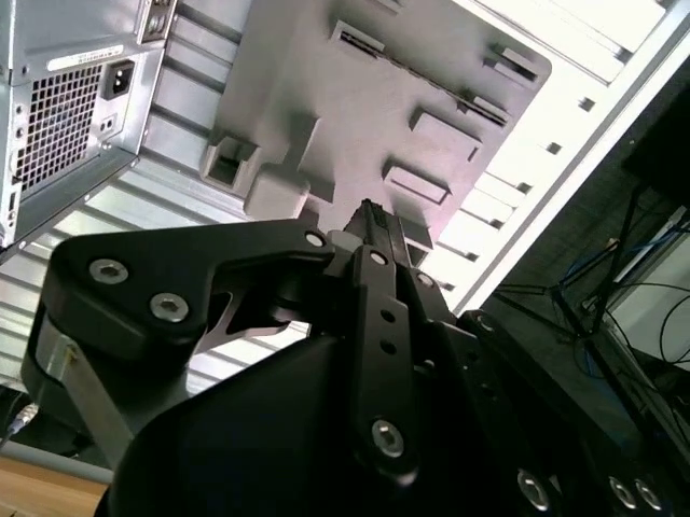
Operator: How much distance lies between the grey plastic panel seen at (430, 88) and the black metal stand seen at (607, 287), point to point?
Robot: 103.2 cm
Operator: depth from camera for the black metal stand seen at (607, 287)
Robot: 111.5 cm
